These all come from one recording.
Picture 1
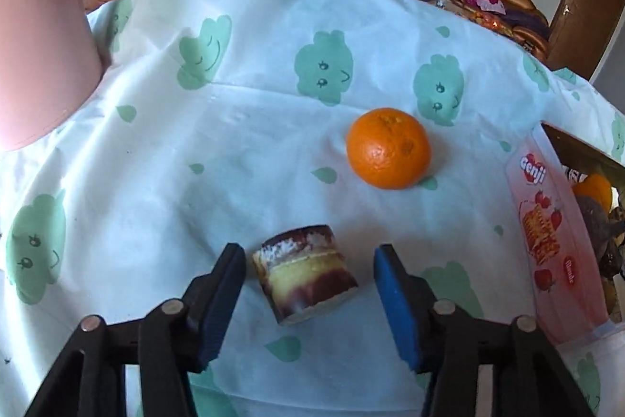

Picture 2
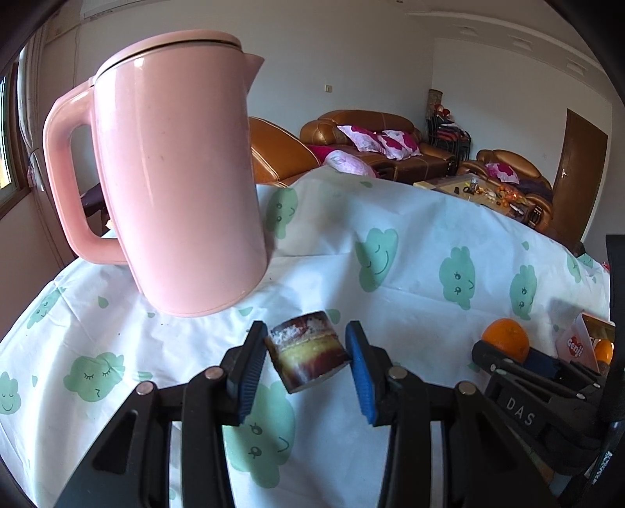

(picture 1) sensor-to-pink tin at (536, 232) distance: 5.4 inches
